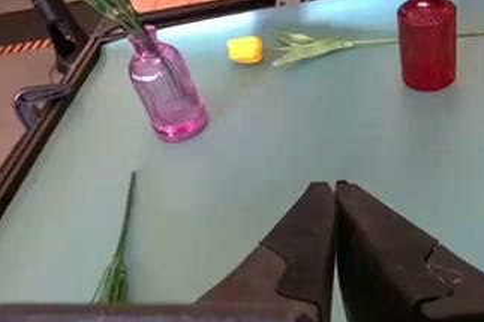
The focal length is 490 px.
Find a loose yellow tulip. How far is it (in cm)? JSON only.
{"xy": [243, 50], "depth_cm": 62.6}
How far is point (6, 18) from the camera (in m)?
3.146
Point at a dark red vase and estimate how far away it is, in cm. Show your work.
Location: (427, 33)
Edges: (399, 32), (456, 32)
Size in the image = 456 - 399 = 57 px
True size ≈ 5.7 cm
Distance from the camera = focal length × true size / size in the image = 490 × 5.7 / 57 = 49.0 cm
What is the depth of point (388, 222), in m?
0.083
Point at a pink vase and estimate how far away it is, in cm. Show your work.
Location: (170, 90)
Edges: (140, 34), (189, 136)
Size in the image = √((189 - 140)² + (136 - 34)²) = 113 px
True size ≈ 12.4 cm
Distance from the camera = focal length × true size / size in the image = 490 × 12.4 / 113 = 53.8 cm
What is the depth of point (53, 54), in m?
2.649
